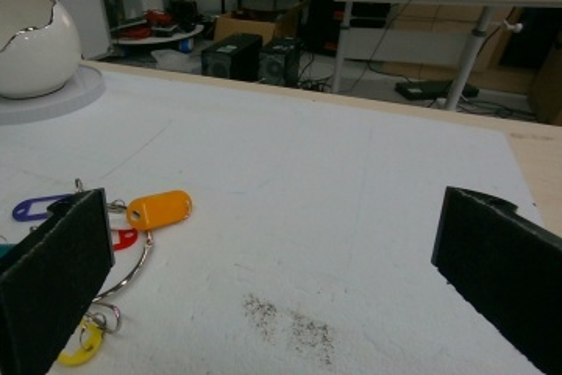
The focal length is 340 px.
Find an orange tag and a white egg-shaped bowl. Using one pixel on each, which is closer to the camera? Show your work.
Orange tag: pixel (158, 210), depth ≈ 22.7 cm
White egg-shaped bowl: pixel (11, 44), depth ≈ 33.3 cm
Depths: 22.7 < 33.3
Closer: orange tag
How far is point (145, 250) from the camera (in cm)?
21.2
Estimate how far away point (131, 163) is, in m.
0.30
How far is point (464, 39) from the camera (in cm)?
156.8
